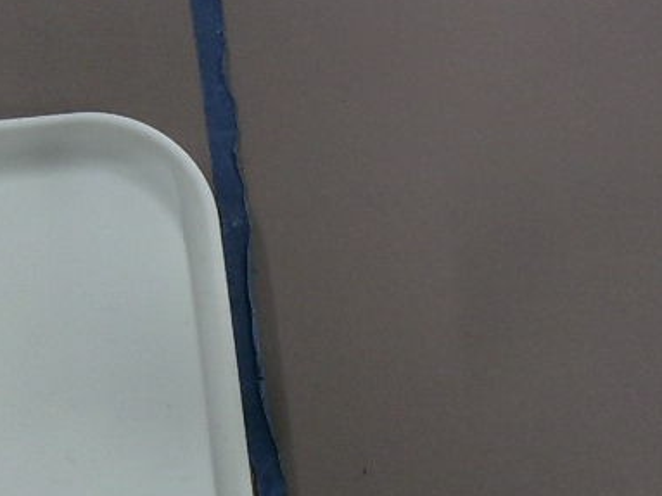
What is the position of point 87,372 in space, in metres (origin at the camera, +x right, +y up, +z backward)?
(-0.068, -0.035, -0.236)

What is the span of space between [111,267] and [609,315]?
6.14 inches

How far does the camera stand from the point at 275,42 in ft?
0.83

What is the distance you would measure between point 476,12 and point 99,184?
131 mm

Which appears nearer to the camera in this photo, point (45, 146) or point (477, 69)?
point (45, 146)

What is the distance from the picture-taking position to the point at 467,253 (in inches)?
10.00

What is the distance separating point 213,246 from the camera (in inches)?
9.28

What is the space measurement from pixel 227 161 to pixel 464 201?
0.07 metres

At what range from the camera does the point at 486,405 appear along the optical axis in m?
0.25

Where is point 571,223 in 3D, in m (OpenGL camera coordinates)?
(0.079, 0.008, -0.258)

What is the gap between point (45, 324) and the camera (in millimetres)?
236

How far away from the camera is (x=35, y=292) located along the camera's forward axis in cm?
23.6

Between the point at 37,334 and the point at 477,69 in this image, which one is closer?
the point at 37,334

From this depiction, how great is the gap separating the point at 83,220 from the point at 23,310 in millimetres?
30

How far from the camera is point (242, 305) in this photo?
245 millimetres

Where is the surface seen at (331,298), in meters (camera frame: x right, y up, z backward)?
(0.000, -0.015, -0.248)

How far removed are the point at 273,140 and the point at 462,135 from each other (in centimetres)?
6.0

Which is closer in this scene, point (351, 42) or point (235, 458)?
point (235, 458)

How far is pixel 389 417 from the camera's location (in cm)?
24.7

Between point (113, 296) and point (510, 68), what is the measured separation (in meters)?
0.14

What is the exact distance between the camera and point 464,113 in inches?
10.14
